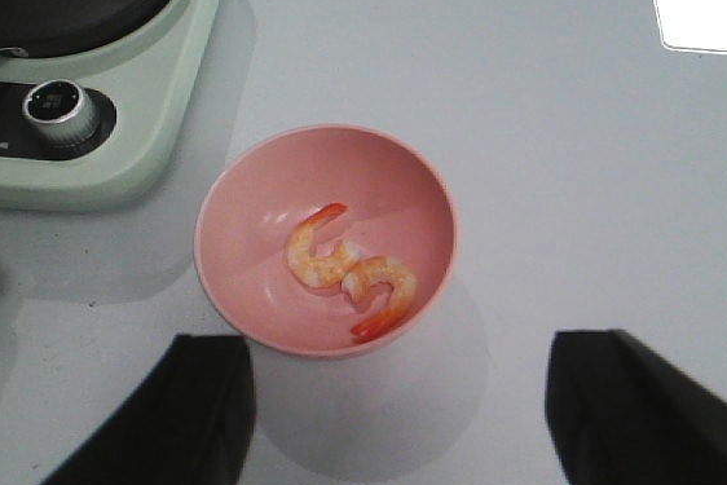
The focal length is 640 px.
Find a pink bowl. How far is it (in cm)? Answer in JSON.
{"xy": [311, 167], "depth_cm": 37.3}
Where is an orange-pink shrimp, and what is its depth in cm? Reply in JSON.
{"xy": [378, 270], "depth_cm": 36.6}
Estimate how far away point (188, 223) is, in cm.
39.8
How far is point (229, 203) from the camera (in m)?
0.348
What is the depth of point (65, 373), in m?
0.350
